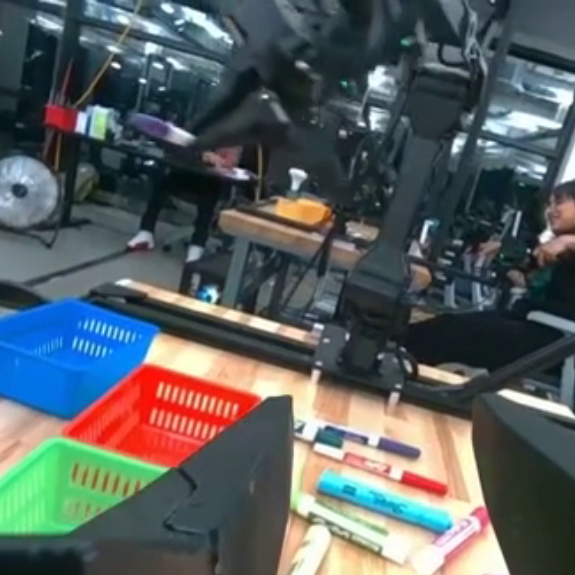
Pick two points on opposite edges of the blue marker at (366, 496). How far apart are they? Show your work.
True span ≈ 12.2 cm
Edges: (319, 480), (451, 525)
Span in pixels = √((451 - 319)² + (525 - 480)²) = 139 px
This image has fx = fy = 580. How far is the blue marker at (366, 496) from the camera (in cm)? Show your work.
Distance from the camera = focal length · true span / span in pixels = 580 · 12.2 / 139 = 50.9 cm
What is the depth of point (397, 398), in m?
0.759
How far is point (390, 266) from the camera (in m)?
0.730
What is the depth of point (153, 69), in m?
4.116
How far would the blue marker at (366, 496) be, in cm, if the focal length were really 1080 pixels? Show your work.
Distance from the camera = focal length · true span / span in pixels = 1080 · 12.2 / 139 = 94.8 cm
